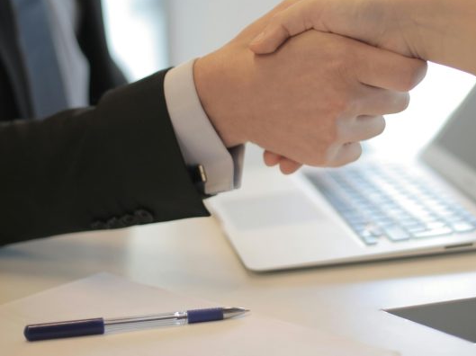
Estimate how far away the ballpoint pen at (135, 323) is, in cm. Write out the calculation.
Edges: (23, 334), (246, 312)
True size across the line of sight ≈ 17.7 cm
Size in pixels = sqrt((246 - 23)^2 + (334 - 312)^2) = 224 px
Focal length ≈ 860 px
Distance from the camera = focal length * true size / size in pixels = 860 * 17.7 / 224 = 68.0 cm
